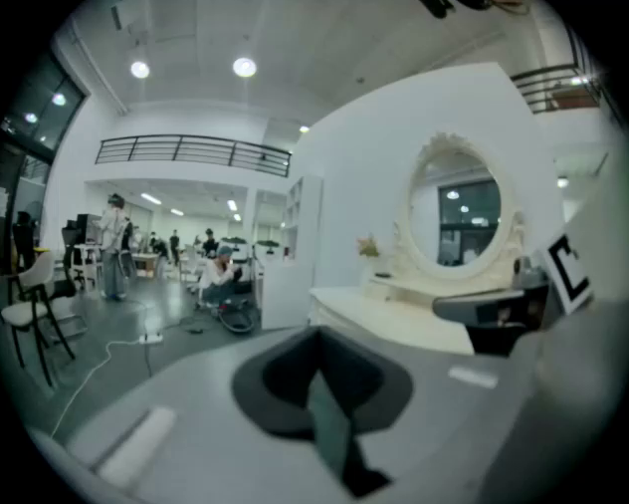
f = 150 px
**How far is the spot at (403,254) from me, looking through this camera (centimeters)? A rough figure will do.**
Looks like 71 cm.

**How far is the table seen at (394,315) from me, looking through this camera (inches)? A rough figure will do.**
Depth: 19 in.

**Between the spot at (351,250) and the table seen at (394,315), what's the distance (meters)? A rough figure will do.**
Approximately 0.74 m.

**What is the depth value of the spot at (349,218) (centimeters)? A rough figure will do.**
It's 122 cm away.

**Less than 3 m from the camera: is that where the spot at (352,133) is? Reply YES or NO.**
YES

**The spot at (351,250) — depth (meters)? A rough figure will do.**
Maybe 1.17 m.

